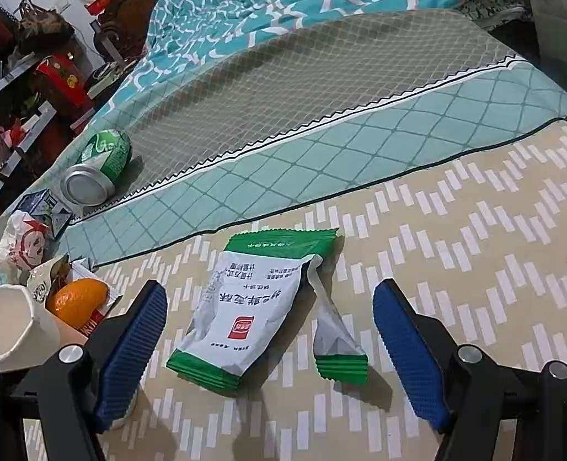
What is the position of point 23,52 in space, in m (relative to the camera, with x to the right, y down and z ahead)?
(-1.636, -1.096, 1.456)

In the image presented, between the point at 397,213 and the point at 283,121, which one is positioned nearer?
the point at 397,213

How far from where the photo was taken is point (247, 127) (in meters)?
0.310

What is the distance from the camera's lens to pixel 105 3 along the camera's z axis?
5.582 feet

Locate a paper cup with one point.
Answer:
[9, 334]

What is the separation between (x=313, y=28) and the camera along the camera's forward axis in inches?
14.82

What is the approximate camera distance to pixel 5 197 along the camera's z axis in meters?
1.204

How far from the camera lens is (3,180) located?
3.833 ft

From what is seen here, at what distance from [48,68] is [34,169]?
702 mm

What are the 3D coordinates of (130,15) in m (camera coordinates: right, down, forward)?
(-1.015, -1.419, 1.770)

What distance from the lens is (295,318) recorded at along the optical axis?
0.511ft

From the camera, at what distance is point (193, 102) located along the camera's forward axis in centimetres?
43.8

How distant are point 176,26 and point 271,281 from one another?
170.1 centimetres

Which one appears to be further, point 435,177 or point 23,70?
point 23,70

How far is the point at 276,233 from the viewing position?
0.189 metres

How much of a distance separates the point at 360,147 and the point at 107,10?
2409 mm

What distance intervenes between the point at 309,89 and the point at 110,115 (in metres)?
0.426

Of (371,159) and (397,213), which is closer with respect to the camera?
(397,213)
